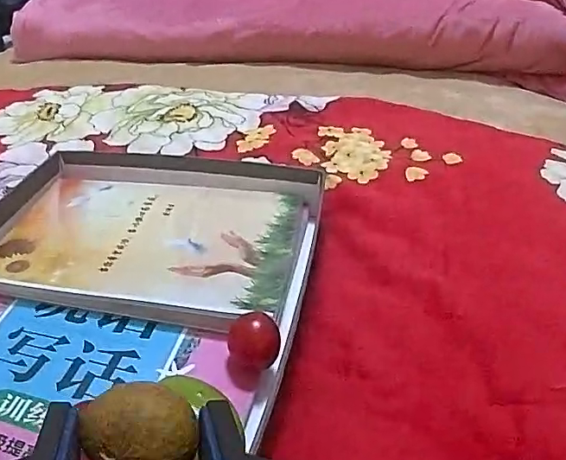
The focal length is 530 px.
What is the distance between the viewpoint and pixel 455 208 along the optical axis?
0.374 metres

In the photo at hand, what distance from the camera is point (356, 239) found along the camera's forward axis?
0.355 meters

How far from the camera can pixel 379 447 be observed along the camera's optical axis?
0.223 metres

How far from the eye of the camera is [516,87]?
0.667 metres

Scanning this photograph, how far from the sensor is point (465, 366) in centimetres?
26.1

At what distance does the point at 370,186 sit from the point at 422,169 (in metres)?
0.047

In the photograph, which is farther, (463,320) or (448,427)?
(463,320)

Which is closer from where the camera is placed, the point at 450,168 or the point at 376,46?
the point at 450,168

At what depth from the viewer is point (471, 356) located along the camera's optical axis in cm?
26.6

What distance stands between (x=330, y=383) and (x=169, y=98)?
1.315ft

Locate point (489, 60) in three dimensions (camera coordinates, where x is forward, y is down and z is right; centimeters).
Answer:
(67.4, -23.2, 29.6)

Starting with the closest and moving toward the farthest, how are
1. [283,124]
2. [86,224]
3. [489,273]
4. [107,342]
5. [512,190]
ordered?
1. [107,342]
2. [489,273]
3. [86,224]
4. [512,190]
5. [283,124]

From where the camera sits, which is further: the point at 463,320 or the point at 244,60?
the point at 244,60

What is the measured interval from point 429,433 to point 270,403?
0.263 ft

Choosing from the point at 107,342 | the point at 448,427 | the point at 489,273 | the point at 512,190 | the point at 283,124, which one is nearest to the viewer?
the point at 448,427

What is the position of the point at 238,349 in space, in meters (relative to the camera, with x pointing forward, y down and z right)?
(0.255, 0.058, -0.021)

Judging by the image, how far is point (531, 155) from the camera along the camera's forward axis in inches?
17.42

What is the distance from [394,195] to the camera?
393 mm

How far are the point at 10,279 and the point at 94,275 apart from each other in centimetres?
5.5

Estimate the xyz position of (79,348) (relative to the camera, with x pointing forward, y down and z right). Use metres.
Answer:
(0.267, 0.064, -0.109)

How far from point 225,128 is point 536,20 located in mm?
489

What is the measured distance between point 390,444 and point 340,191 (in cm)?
21.7

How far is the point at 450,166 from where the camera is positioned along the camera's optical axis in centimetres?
41.9
